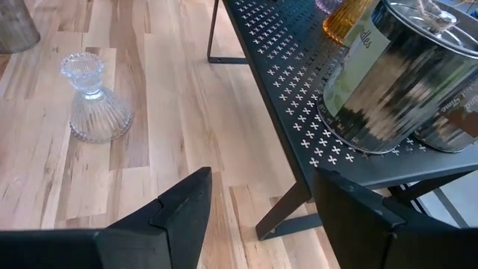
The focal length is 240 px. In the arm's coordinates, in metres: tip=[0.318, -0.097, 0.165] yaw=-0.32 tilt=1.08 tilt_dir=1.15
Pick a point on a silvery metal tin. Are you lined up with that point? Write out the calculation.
Silvery metal tin: at (426, 63)
Where the gripper would land, going straight down: (217, 267)
Offset right in the image ≈ 0.086 m
Offset up in the image ≈ 0.061 m
Image right, in the arm's axes = (cos(yaw), sin(yaw)) = (cos(-0.32), sin(-0.32)) = (0.949, -0.315)
Image up, in the arm's axes = (-sin(yaw), cos(yaw)) = (0.315, 0.949)
Move = offset right * image right + offset up * image up = 0.086 * (0.949, -0.315) + 0.061 * (0.315, 0.949) = (0.101, 0.031) m
New position = tip + move = (0.318, -0.097) + (0.101, 0.031) = (0.419, -0.066) m
Length of the move = sqrt(0.101^2 + 0.031^2) = 0.106 m
Lined up (within 0.02 m)? 0.106 >= 0.02, so no
